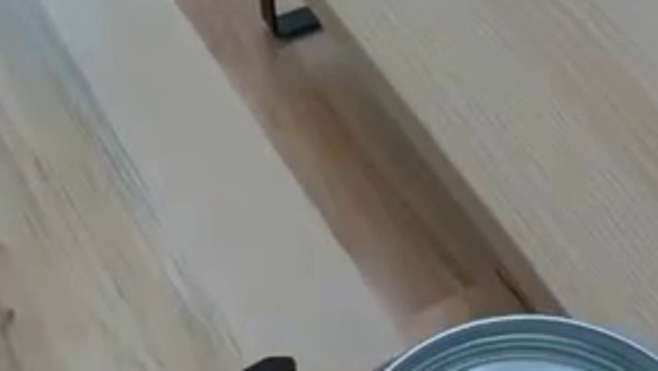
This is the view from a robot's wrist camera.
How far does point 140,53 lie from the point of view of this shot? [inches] Approx. 12 inches.
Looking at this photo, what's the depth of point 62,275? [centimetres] Approx. 24 centimetres.
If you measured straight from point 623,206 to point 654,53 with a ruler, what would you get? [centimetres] Approx. 6 centimetres.
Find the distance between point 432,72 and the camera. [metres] Approx. 0.23 metres.
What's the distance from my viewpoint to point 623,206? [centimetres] Approx. 20 centimetres.
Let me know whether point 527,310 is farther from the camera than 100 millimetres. Yep.
